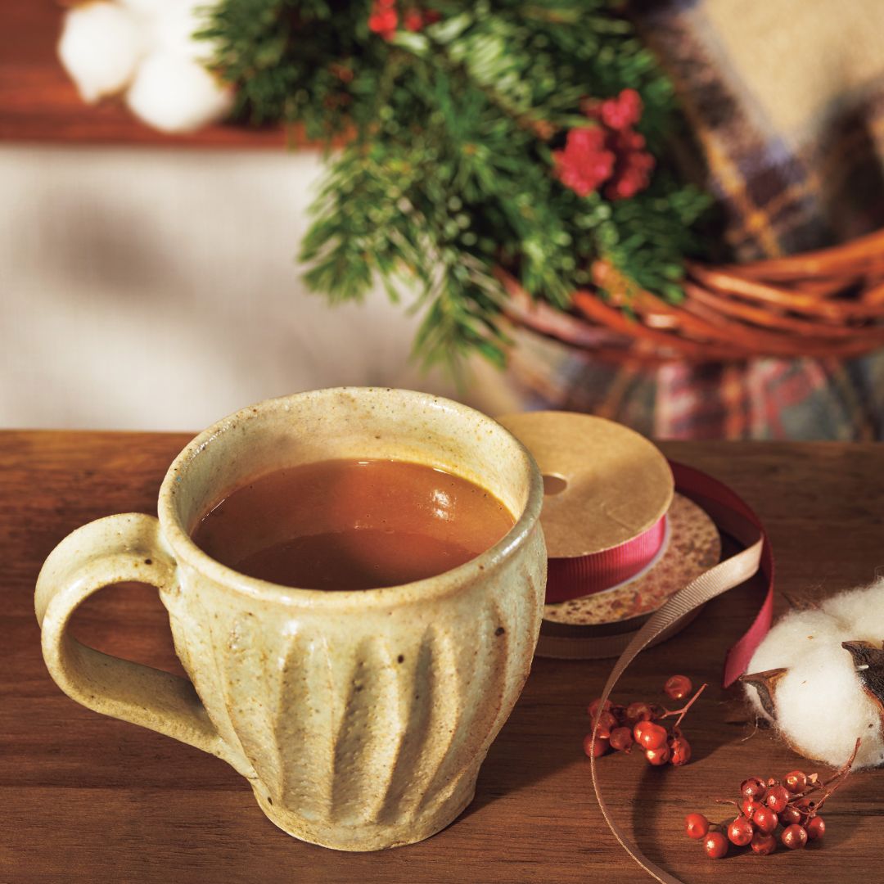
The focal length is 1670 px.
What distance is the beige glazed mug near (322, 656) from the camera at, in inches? 14.6
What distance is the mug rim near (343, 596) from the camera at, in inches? 14.4
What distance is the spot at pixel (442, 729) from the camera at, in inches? 15.4
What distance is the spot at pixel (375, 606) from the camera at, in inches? 14.4
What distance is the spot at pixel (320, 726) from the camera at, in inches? 15.1
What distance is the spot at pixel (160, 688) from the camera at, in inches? 16.3
